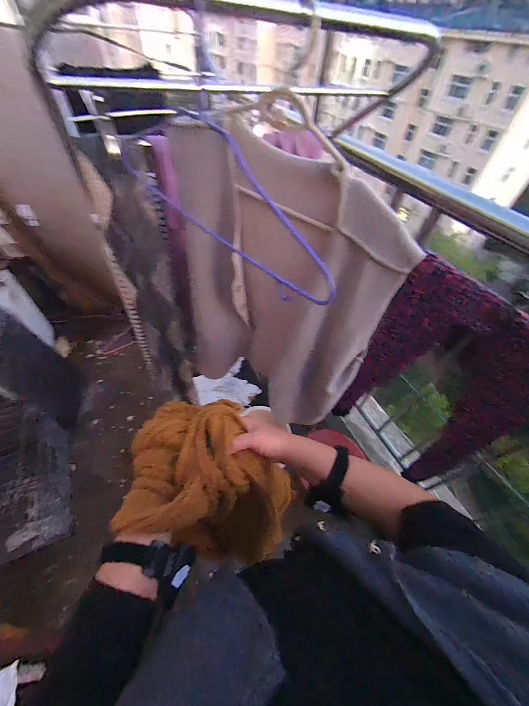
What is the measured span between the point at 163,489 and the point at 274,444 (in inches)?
6.65

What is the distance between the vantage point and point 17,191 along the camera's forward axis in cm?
150.6

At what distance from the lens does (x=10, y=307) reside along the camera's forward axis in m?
1.313

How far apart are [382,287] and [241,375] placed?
131.3cm

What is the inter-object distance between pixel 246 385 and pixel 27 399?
105.4 cm

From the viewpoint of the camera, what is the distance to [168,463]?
37.7 centimetres

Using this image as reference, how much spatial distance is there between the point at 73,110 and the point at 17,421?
1324 mm

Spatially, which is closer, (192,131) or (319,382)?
(192,131)

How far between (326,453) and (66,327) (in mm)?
2255

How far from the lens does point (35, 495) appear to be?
3.772 feet

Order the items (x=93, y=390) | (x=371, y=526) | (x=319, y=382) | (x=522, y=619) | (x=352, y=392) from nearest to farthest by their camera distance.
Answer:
1. (x=522, y=619)
2. (x=371, y=526)
3. (x=319, y=382)
4. (x=352, y=392)
5. (x=93, y=390)

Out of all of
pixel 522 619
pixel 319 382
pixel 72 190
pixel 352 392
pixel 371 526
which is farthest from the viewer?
pixel 72 190

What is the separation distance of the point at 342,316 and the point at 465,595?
370 mm

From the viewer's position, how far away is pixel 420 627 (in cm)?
18.7

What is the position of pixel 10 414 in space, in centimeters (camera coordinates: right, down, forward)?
(-110.6, 26.8, 117.8)

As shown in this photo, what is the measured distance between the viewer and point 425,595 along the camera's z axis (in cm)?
20.6

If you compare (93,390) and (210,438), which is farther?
(93,390)

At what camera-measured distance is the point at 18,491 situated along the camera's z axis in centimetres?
112.6

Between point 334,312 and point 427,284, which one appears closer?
point 334,312

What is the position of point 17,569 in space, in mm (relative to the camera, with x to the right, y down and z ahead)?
(-1022, 894, 1120)

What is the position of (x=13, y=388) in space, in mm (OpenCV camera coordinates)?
(-1112, 156, 1199)

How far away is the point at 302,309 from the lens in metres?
0.515

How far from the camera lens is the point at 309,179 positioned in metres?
0.393
